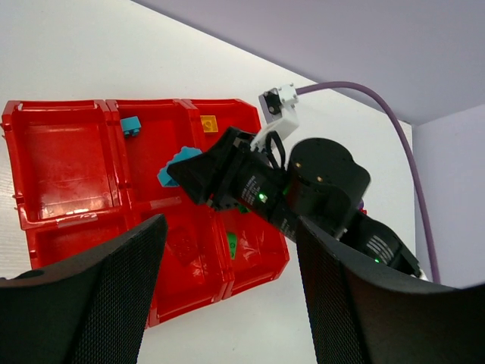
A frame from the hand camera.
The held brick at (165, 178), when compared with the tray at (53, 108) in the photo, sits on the right.
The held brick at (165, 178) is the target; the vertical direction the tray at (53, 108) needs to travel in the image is down.
